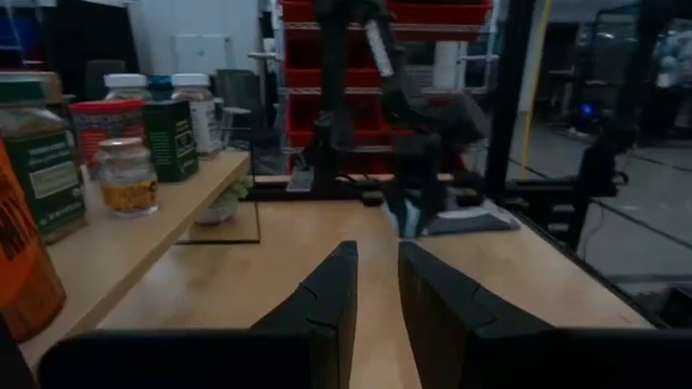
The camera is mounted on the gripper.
[request] What's the depth to the yellow-lidded jar at (125, 168)? No need to be exact. Write numbers in words.
[reply] Two hundred seventy-two millimetres.
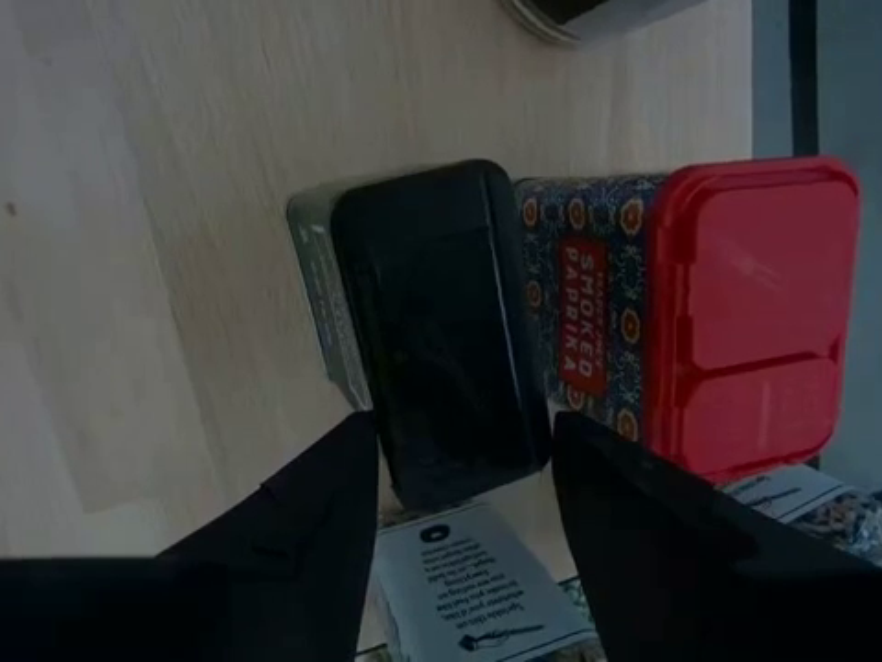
[request] What's the depth to the red lid? No need to be exact. Write numbers in words.
[reply] One hundred twelve millimetres.
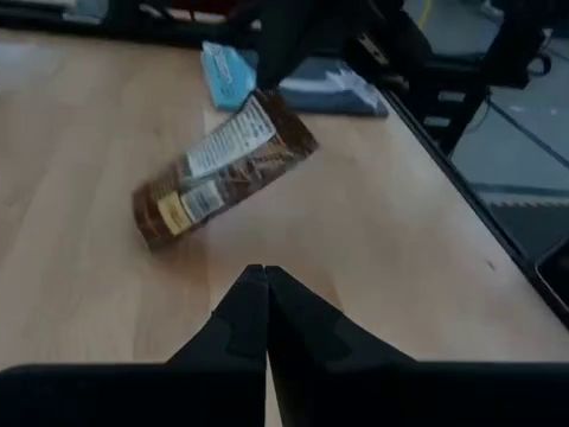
[request] What's the depth to the brown packet? No need to be exact. Write numbers in words.
[reply] Two hundred twenty-one millimetres.
